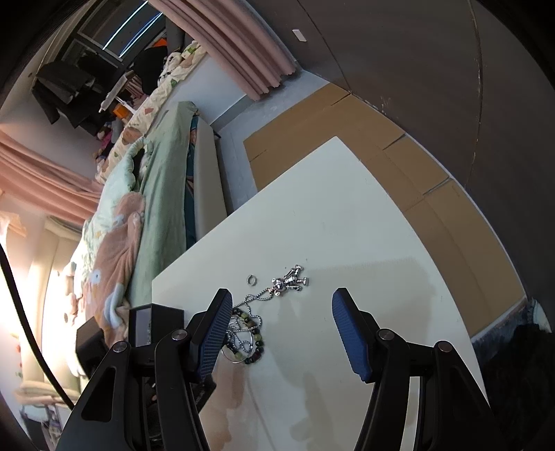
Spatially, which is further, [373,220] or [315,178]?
[315,178]

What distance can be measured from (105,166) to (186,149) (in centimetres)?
122.9

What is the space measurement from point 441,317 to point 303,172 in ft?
0.698

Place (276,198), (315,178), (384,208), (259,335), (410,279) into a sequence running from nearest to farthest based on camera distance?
(410,279) < (384,208) < (259,335) < (315,178) < (276,198)

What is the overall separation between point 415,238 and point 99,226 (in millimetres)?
1105

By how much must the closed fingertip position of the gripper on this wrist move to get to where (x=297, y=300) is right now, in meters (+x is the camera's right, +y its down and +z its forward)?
(0.015, 0.023, 0.072)

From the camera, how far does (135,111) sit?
1.148 m

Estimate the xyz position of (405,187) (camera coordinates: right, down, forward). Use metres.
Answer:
(0.398, -0.163, 0.585)

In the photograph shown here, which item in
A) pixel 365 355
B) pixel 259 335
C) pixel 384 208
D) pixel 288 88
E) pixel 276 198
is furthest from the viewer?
pixel 288 88

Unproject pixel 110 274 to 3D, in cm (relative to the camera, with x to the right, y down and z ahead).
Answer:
(-48.1, 10.0, 45.9)

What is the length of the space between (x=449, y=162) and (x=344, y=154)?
53.0 cm

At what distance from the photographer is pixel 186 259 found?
0.333 meters

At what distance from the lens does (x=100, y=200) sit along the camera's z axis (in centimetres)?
78.9

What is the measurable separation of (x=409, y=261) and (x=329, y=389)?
0.425 ft

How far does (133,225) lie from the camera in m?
0.545

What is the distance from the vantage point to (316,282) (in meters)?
0.197

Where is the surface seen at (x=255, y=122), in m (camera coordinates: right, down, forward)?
(-0.163, -0.753, 1.231)

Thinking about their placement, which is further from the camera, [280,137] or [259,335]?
[280,137]

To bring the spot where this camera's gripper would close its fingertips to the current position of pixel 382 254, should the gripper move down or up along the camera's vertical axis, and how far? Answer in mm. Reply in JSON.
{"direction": "up", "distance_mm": 24}

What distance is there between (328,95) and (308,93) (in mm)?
167

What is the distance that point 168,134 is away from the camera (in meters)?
0.838

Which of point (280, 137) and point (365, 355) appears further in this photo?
point (280, 137)

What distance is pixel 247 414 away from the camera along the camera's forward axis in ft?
0.583

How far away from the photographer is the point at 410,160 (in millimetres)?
596

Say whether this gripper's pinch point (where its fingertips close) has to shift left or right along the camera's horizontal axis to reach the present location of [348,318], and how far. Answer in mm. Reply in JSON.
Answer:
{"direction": "right", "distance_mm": 29}

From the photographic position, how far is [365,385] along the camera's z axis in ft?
0.446

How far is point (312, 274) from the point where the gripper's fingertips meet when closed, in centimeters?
7.8
